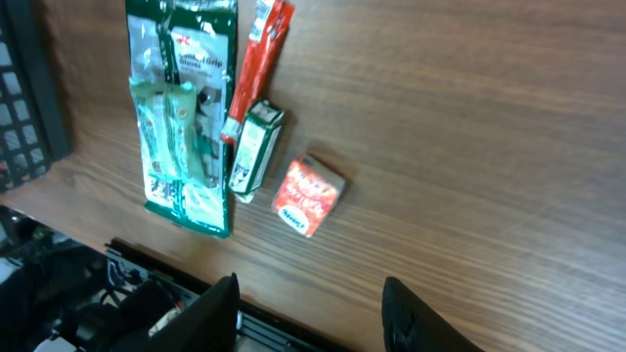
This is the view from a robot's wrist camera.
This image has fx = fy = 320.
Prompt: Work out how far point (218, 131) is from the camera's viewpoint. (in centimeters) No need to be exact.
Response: About 35cm

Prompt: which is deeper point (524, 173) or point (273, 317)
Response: Point (273, 317)

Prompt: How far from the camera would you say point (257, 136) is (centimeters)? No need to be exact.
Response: About 30cm

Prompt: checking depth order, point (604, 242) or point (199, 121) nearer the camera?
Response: Point (604, 242)

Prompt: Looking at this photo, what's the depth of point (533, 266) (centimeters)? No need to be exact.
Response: About 27cm

